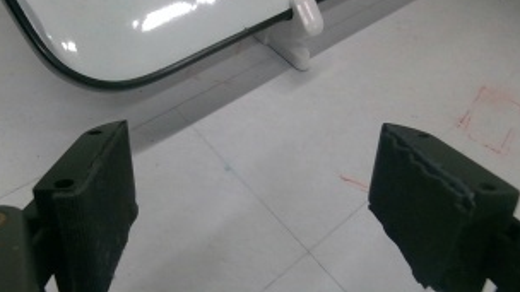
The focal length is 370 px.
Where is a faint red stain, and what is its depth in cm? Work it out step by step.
Pixel: (488, 122)
Edges: (471, 105), (515, 131)
Size in pixels = √((515 − 471)² + (131 − 105)²) = 51 px
Real size ≈ 2.6 cm
Depth = focal length × real size / size in pixels = 370 × 2.6 / 51 = 18.9 cm
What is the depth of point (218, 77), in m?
0.194
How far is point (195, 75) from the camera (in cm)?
19.3
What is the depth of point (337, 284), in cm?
14.3
